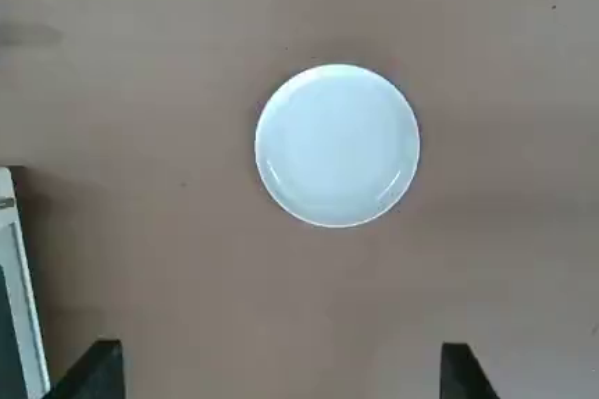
0.3 meters of clearance, enough for the plate at [337, 132]? (yes/no)
Answer: Yes
camera to the plate at [337, 132] distance pls
Answer: 0.611 meters
